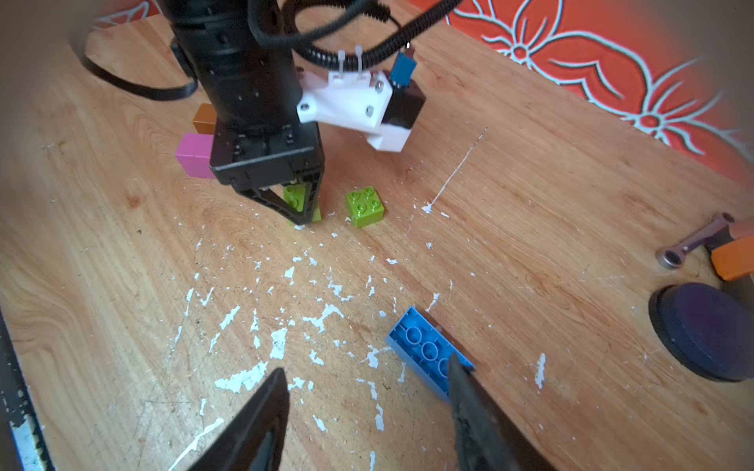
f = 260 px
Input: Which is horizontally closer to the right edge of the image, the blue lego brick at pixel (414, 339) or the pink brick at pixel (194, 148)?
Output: the blue lego brick
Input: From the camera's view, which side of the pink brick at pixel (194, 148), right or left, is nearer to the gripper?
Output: right
